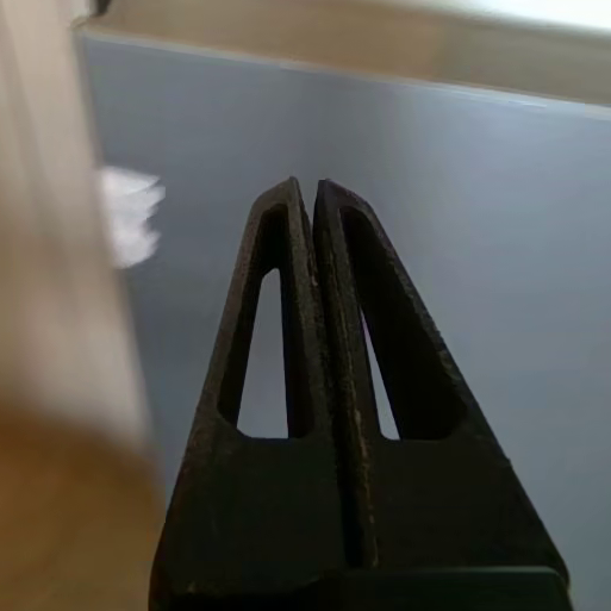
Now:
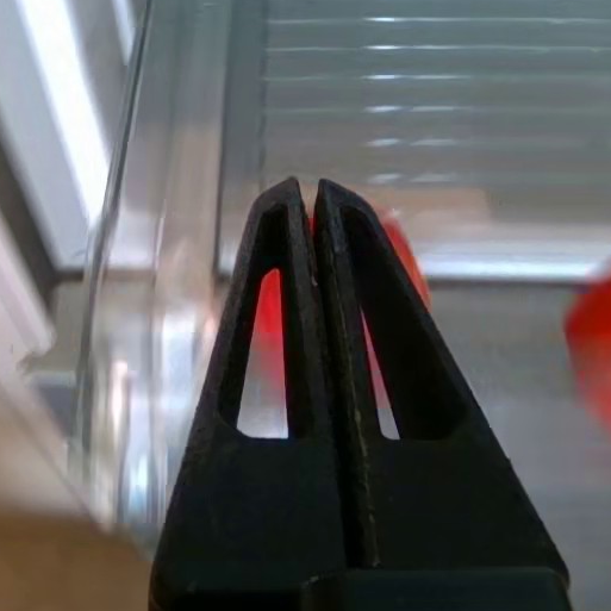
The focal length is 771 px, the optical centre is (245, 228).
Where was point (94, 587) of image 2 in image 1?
[95, 519]
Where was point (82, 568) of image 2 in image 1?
[87, 498]
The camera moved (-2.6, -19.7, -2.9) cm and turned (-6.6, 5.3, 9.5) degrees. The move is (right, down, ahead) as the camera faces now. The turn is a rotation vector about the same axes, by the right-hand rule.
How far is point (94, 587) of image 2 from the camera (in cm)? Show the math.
In image 1: (95, 519)
Lens distortion: small
With the camera's turn undone = (95, 519) rotated by (6.6, -5.3, -9.5) degrees = (69, 452)
Disparity in y = 452 − 587 = -135 px
Pixels from centre = 452 − 228 = 224 px
Depth = (focal length × move down − pixels from centre × move ahead) / disparity = (771 × (-19.7) − 224 × (-2.9)) / (-135) = (-15188.7 − (-649.6)) / (-135) = -14539.1 / (-135) = 107.7 cm
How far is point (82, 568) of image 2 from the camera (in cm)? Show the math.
In image 1: (87, 498)
Lens distortion: small
With the camera's turn undone = (87, 498) rotated by (6.6, -5.3, -9.5) degrees = (58, 434)
Disparity in y = 434 − 568 = -134 px
Pixels from centre = 434 − 228 = 206 px
Depth = (focal length × move down − pixels from centre × move ahead) / disparity = (771 × (-19.7) − 206 × (-2.9)) / (-134) = (-15188.7 − (-597.4)) / (-134) = -14591.3 / (-134) = 108.9 cm
